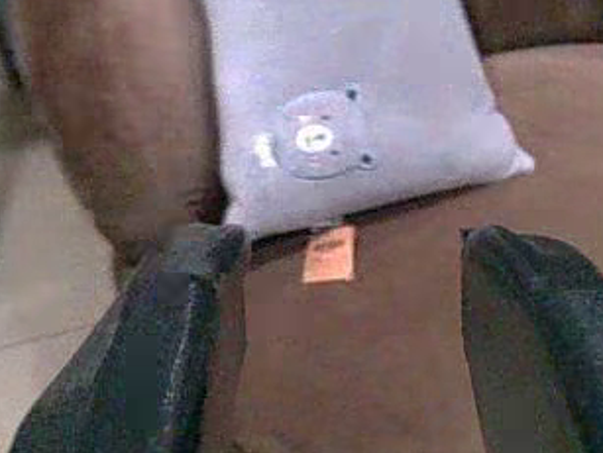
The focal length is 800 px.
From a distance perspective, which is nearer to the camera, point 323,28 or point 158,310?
point 158,310

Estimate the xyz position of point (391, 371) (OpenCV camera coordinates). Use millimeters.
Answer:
(70, 112, 623)

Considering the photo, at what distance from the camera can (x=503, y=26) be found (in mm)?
906

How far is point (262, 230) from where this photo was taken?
2.231ft

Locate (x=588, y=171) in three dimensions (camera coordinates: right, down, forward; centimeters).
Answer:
(26.8, -5.1, 74.3)

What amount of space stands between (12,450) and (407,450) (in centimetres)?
55.9

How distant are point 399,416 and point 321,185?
19.5cm

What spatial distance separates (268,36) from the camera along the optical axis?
26.02 inches

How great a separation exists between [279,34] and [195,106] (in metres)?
0.10

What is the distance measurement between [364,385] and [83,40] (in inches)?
14.28

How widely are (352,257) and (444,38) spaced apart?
0.687ft

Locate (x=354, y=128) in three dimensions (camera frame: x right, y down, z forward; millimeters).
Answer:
(45, -81, 658)

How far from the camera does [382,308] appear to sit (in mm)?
657

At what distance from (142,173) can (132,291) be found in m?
0.62

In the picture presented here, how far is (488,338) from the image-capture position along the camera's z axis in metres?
0.10

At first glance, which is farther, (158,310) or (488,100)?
(488,100)

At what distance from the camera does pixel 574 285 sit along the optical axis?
7.8cm

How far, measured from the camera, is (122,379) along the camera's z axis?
67mm

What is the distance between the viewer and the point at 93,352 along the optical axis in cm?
7.2

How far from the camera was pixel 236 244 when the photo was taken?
0.09m
